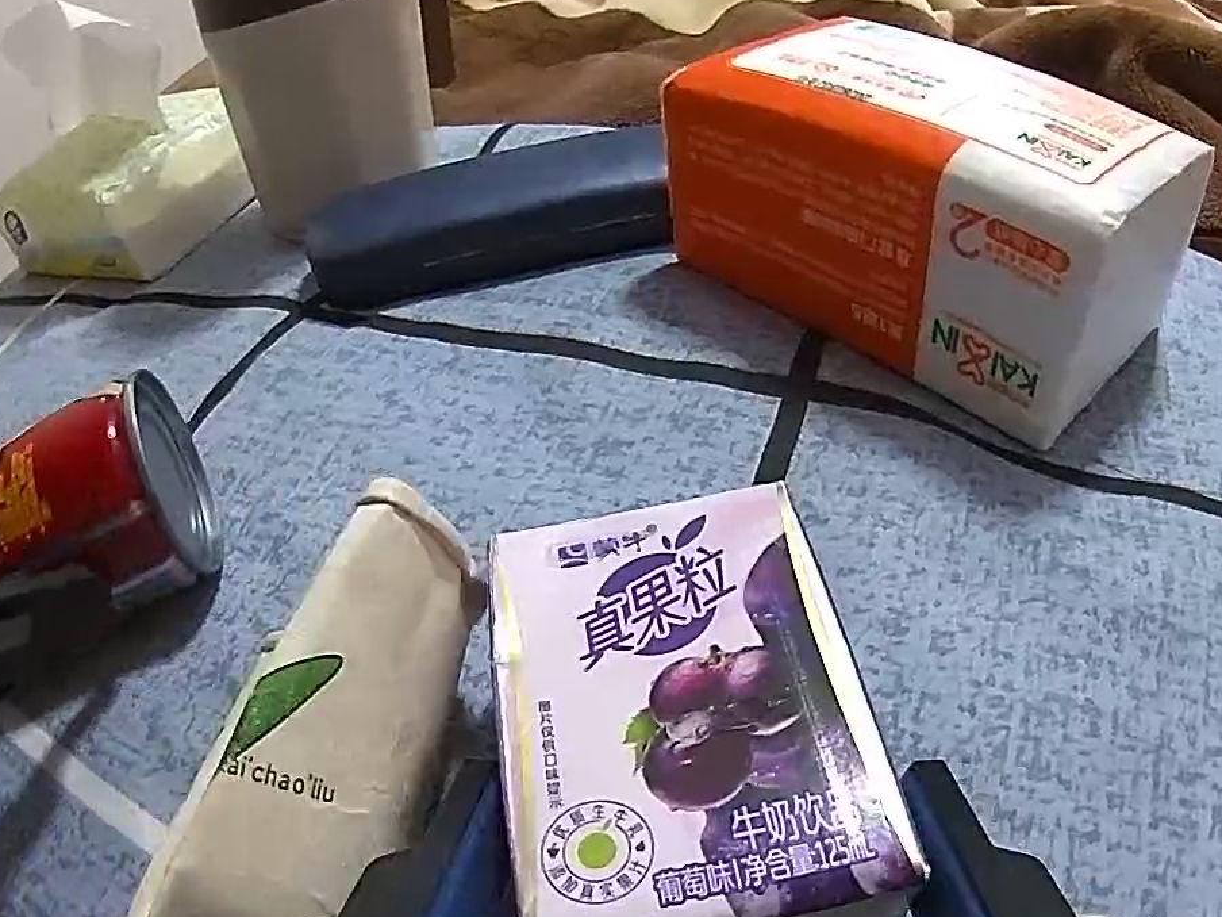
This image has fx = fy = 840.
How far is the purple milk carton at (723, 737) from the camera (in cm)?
10.9
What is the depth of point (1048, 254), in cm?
15.2
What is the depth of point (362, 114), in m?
0.244
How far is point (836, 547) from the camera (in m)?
0.171
